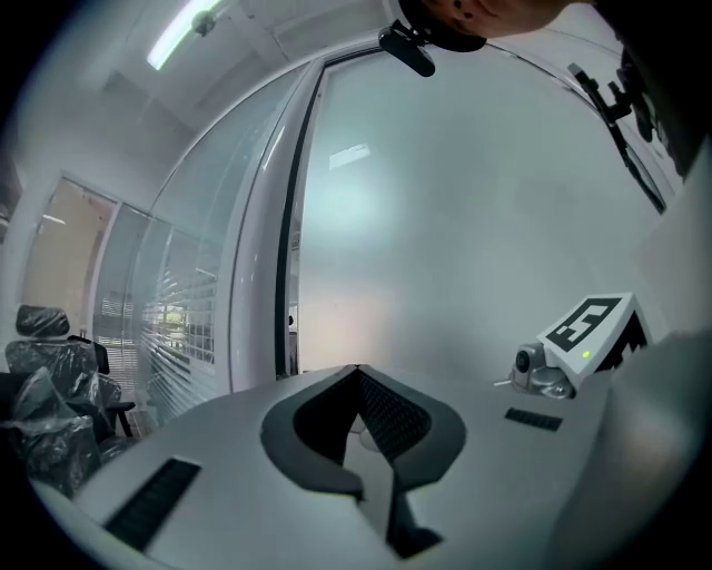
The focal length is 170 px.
The z-distance from the camera to the surface at (x=268, y=223) is 191 millimeters.
Taking depth into account, the surface at (x=258, y=344) and the surface at (x=245, y=354) are 20 millimeters apart.
Of the surface at (x=258, y=344) and the surface at (x=255, y=205), the more remote from the camera is the surface at (x=255, y=205).
In camera coordinates, the surface at (x=258, y=252) has a depth of 177 millimeters.
The camera sees the surface at (x=248, y=284) at a depth of 167 millimeters.
Seen from the camera, the surface at (x=245, y=354) lies at a depth of 155 millimeters.
Measured from the camera, the surface at (x=251, y=283) is 168 millimeters away.
